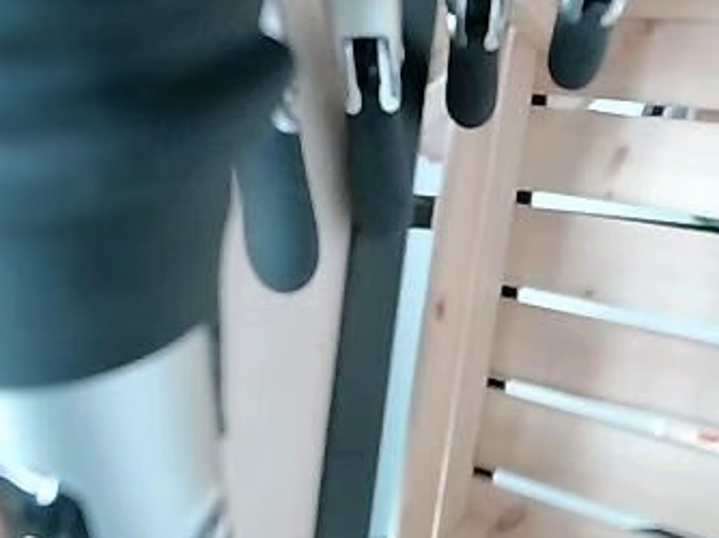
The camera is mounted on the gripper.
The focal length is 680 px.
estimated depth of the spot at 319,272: 6 inches.
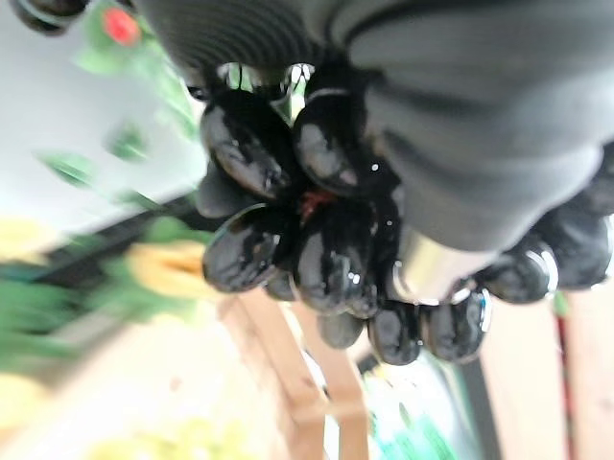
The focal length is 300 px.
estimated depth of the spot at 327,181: 3 inches.
